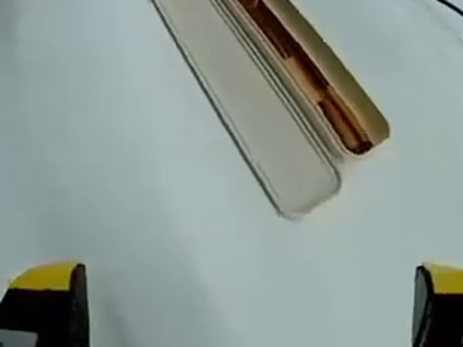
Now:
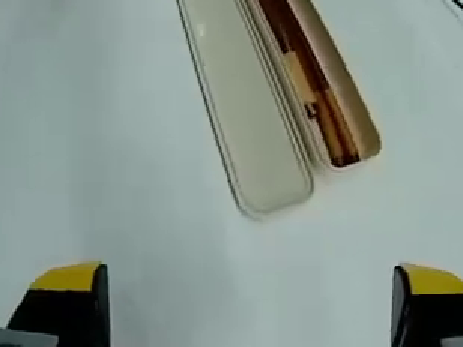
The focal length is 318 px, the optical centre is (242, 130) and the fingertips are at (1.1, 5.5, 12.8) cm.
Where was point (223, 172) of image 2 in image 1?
[253, 178]
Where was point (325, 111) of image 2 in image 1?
[331, 107]
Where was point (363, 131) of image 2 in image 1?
[370, 120]
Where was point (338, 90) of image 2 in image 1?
[339, 87]
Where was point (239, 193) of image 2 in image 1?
[275, 196]
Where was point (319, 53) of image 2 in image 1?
[314, 55]
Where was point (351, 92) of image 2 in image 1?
[352, 87]
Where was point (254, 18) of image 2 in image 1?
[246, 30]
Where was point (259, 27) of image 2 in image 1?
[253, 38]
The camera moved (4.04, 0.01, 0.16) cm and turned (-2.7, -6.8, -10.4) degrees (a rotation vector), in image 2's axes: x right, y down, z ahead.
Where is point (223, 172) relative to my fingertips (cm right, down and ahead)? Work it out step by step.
In image 1: (253, 178)
Lens distortion: small
Without the rotation = (253, 178) rotated by (2.7, 6.8, 10.4) degrees = (283, 168)
Parallax in x = 283 − 223 = 60 px
Pixels from centre = 283 − 242 = 41 px
Depth = (focal length × move right − pixels from centre × move ahead) ÷ parallax = (318 × 4.04 − 41 × 0.16) ÷ 60 = (1284.72 − 6.56) ÷ 60 = 1278.16 ÷ 60 = 21.3 cm
Right of the camera = (x − centre x) × depth ÷ focal length = (223 − 242) × 21.3 ÷ 318 = -1.3 cm
Down from the camera = (y − centre y) × depth ÷ focal length = (172 − 130) × 21.3 ÷ 318 = 2.8 cm
From the fingertips = (right, down, depth) − fingertips = (-1.3, 2.8, 21.3) − (1.1, 5.5, 12.8) = (-2.4, -2.7, 8.5) cm
Between the fingers? no
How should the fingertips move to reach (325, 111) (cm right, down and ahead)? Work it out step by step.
In image 1: (331, 107)
Lens distortion: small
Without the rotation = (331, 107) rotated by (2.7, 6.8, 10.4) degrees = (378, 111)
Parallax in x = 378 − 325 = 53 px
Pixels from centre = 378 − 242 = 136 px
Depth = (focal length × move right − pixels from centre × move ahead) ÷ parallax = (318 × 4.04 − 136 × 0.16) ÷ 53 = (1284.72 − 21.76) ÷ 53 = 1262.96 ÷ 53 = 23.8 cm
Right of the camera ≈ 6.4 cm
Down from the camera ≈ -1.4 cm
From the fingertips = (right, down, depth) − fingertips = (6.4, -1.4, 23.8) − (1.1, 5.5, 12.8) = (5.3, -6.9, 11.0) cm
Between the fingers? no
